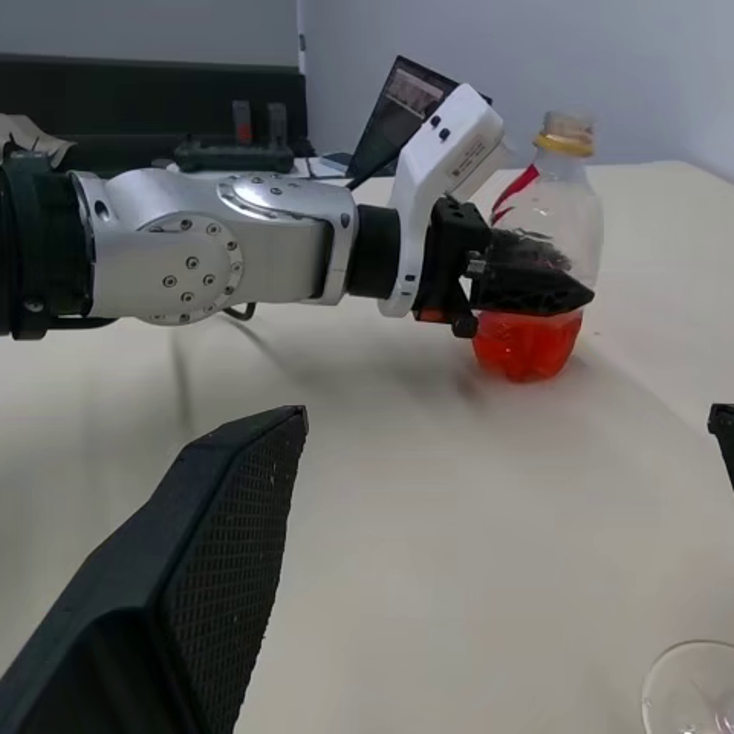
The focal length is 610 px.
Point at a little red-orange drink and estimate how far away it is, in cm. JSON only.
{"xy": [525, 338], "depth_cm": 35.3}
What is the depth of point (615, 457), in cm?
31.7
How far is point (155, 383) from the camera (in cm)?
33.7
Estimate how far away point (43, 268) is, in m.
0.231
